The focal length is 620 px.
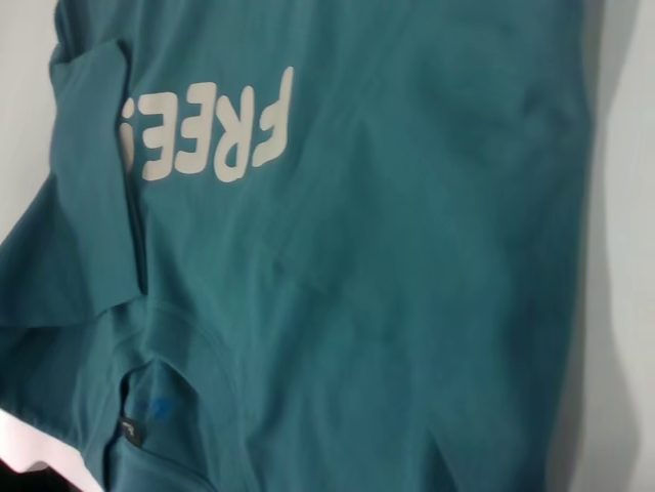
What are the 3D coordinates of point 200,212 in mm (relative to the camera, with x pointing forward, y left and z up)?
(353, 76, 21)

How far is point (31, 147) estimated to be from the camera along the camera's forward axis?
1.904ft

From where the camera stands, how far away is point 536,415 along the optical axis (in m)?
0.209

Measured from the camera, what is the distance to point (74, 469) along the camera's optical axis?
43.4cm

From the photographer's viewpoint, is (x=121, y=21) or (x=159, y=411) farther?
(x=121, y=21)

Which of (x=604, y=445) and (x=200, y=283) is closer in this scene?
(x=604, y=445)

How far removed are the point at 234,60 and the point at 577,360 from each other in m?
0.239

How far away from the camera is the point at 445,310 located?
0.745 ft

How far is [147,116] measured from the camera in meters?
0.402

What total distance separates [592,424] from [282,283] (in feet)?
0.464

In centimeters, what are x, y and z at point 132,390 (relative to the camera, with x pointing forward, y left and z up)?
(36.5, 11.7, -8.2)

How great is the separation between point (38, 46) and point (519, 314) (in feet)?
1.835

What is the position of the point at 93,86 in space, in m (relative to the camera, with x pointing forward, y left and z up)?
(0.445, 0.170, 0.115)

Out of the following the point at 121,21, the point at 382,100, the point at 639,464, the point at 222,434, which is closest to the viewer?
the point at 639,464

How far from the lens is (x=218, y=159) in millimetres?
348

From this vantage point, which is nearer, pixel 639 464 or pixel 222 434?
pixel 639 464

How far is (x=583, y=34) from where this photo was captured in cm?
20.8

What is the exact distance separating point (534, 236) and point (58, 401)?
357 mm

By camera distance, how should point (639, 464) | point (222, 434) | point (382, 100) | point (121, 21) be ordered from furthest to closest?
point (121, 21)
point (222, 434)
point (382, 100)
point (639, 464)

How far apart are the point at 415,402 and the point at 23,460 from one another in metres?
0.402

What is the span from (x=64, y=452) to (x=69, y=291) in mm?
115

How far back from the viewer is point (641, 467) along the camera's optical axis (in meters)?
0.197

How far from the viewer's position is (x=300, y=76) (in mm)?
298
